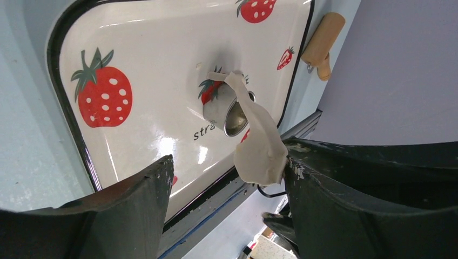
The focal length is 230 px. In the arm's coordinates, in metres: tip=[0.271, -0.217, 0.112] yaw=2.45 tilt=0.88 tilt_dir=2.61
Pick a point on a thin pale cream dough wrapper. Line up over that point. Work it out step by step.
Thin pale cream dough wrapper: at (261, 152)
Going straight down, the gripper lands at: (228, 159)
Gap right in the image ~ 0.010 m
Gap up in the image ~ 0.012 m
Image right, in the arm's axes = (cos(yaw), sin(yaw)) = (cos(2.45), sin(2.45)) = (-0.770, 0.638)
Image up, in the arm's axes = (-sin(yaw), cos(yaw)) = (-0.638, -0.770)
Move = gap right * image right + gap up * image up = 0.010 * (-0.770, 0.638) + 0.012 * (-0.638, -0.770) = (-0.015, -0.003) m
Goal = tip + move = (0.271, -0.217) + (-0.015, -0.003) = (0.256, -0.220) m
Length of the move = sqrt((-0.015)**2 + (-0.003)**2) = 0.015 m
Lined up before moving (within 0.02 m)? 0.015 < 0.02, so yes
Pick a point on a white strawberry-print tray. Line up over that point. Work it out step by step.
White strawberry-print tray: at (143, 48)
Going straight down, the gripper lands at: (228, 159)
Gap right in the image ~ 0.017 m (measured in the arm's xy plane; from this camera angle, the point appears left of the landing spot)
Gap up in the image ~ 0.042 m
Image right, in the arm's axes = (cos(yaw), sin(yaw)) = (cos(2.45), sin(2.45)) = (-0.770, 0.638)
Image up, in the arm's axes = (-sin(yaw), cos(yaw)) = (-0.638, -0.770)
Move = gap right * image right + gap up * image up = 0.017 * (-0.770, 0.638) + 0.042 * (-0.638, -0.770) = (-0.040, -0.021) m
Goal = tip + move = (0.271, -0.217) + (-0.040, -0.021) = (0.231, -0.238) m
Length of the move = sqrt((-0.040)**2 + (-0.021)**2) = 0.045 m
Lined up before moving (within 0.02 m)? 0.045 >= 0.02, so no
